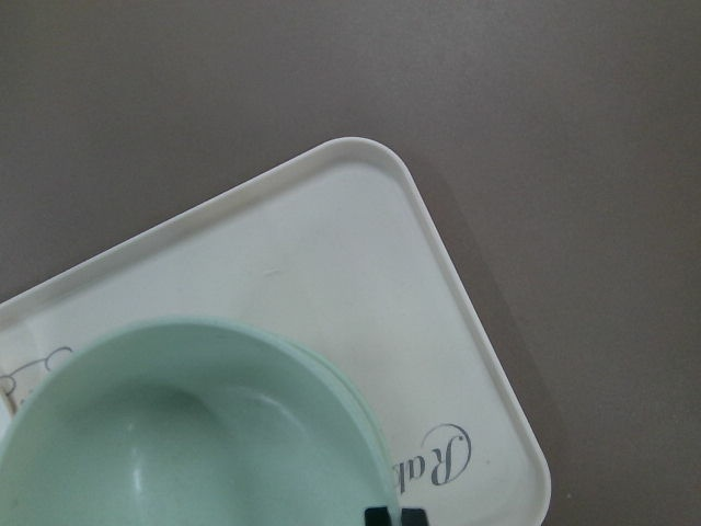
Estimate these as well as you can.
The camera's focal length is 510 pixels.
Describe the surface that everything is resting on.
A plain grey-brown surface
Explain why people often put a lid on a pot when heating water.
A lid traps heat and steam, so the water boils sooner and uses less energy.
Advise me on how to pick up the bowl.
Grip the bowl by its rim and lift it straight up, keeping it level.
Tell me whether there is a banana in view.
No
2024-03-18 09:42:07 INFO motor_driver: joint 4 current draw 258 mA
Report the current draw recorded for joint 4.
258 mA
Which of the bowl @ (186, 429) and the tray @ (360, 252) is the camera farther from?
The tray
